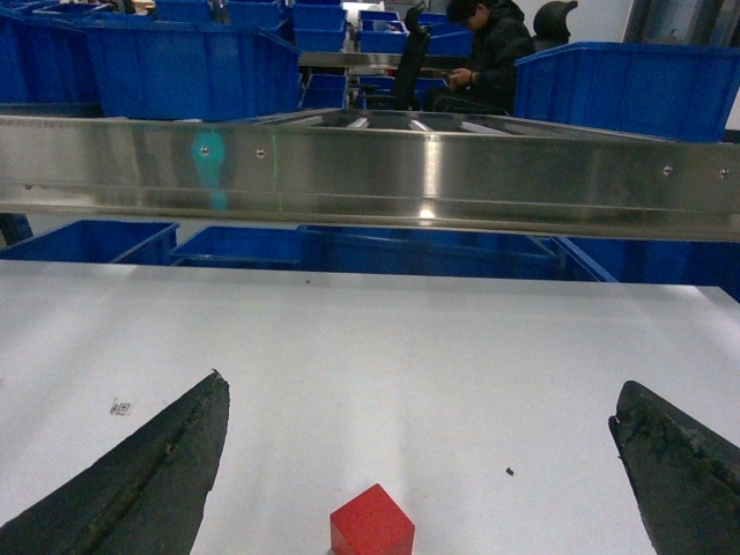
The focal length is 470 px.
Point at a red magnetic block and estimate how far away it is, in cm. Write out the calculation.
Pixel: (372, 520)
Edges: (330, 519), (408, 519)
Span in pixels = 408 - 330 = 78 px
Real span ≈ 4.3 cm
Depth = focal length * real span / span in pixels = 470 * 4.3 / 78 = 25.9 cm
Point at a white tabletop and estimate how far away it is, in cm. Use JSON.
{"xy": [463, 357], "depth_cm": 44.1}
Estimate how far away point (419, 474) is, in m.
0.327
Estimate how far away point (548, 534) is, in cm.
29.2
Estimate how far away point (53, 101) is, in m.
0.888
